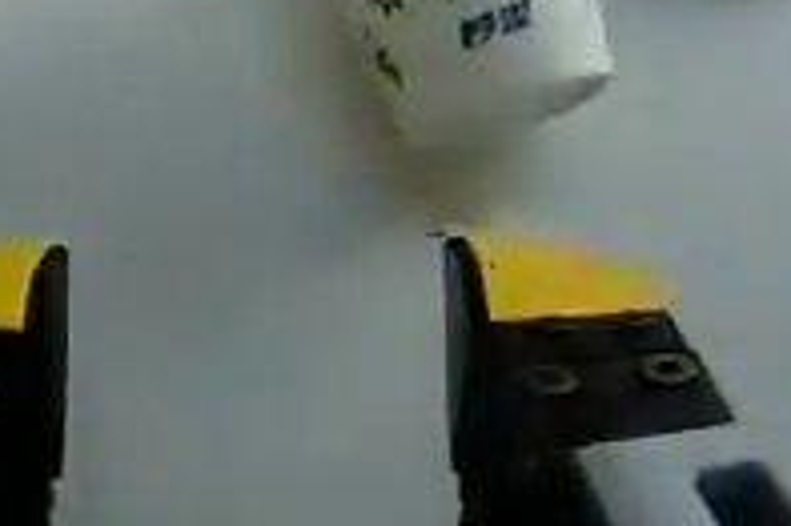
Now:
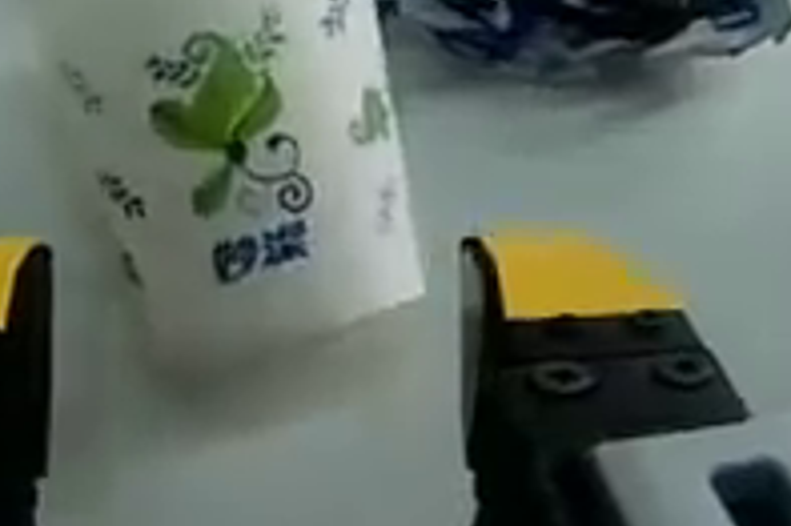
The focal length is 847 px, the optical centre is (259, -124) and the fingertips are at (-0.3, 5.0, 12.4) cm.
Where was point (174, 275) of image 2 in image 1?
[431, 50]
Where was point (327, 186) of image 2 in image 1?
out of view
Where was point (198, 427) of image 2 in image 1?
[425, 223]
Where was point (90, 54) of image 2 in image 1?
out of view
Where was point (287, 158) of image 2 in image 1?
out of view
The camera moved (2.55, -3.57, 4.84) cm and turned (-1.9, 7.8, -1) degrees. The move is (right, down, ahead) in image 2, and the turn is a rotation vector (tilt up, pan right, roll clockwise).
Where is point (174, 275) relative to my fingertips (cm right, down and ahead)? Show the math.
Same point in image 1: (431, 50)
Lens distortion: too large to triangulate
Estimated depth ~ 13.3 cm
Right of the camera ~ -1.4 cm
Down from the camera ~ 6.8 cm
Offset = (right, down, depth) - fingertips = (-1.4, 6.8, 13.3) - (-0.3, 5.0, 12.4) = (-1.1, 1.8, 0.9) cm
Between the fingers? maybe
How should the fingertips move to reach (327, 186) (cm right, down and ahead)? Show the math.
Same point in image 1: out of view, so can't triangulate
Estimated depth ~ 13.5 cm
Right of the camera ~ 1.1 cm
Down from the camera ~ 5.2 cm
Offset = (right, down, depth) - fingertips = (1.1, 5.2, 13.5) - (-0.3, 5.0, 12.4) = (1.4, 0.2, 1.1) cm
Between the fingers? maybe
